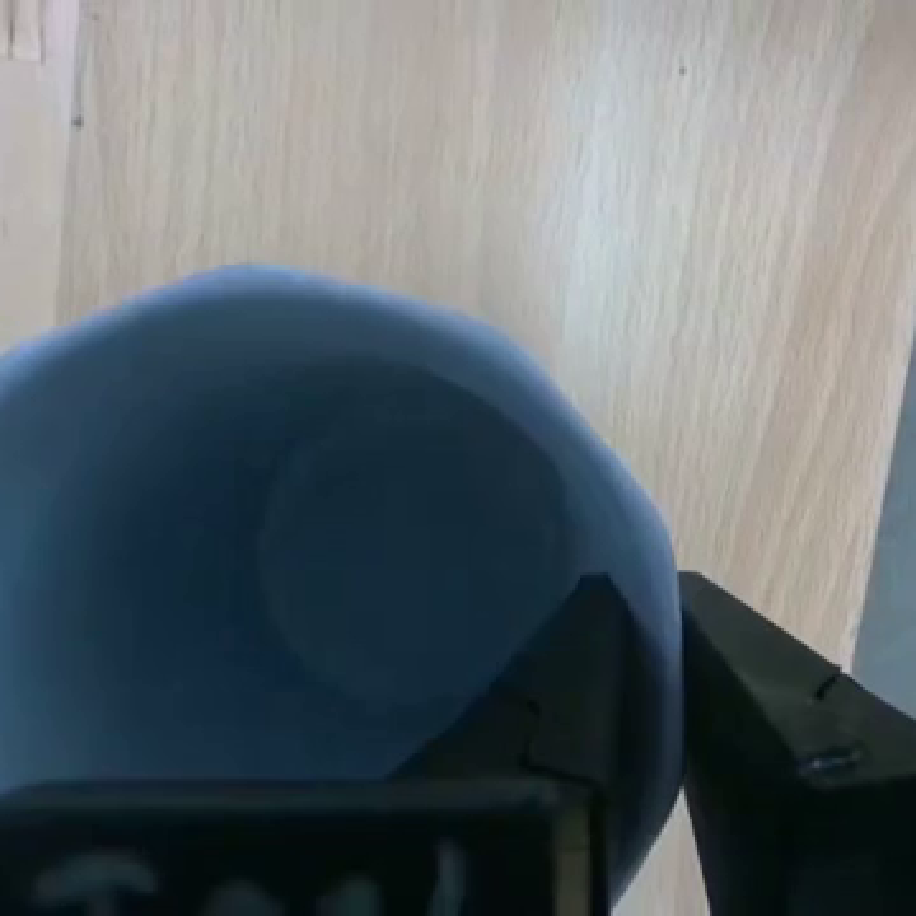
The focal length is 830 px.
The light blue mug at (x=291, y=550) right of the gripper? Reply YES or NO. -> NO.
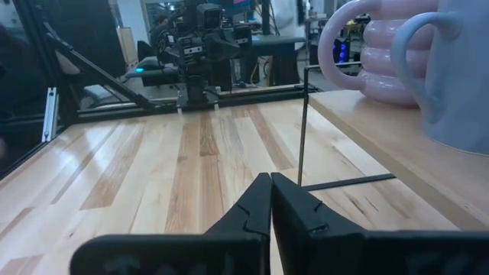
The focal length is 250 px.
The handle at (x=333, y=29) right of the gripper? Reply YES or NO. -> YES.
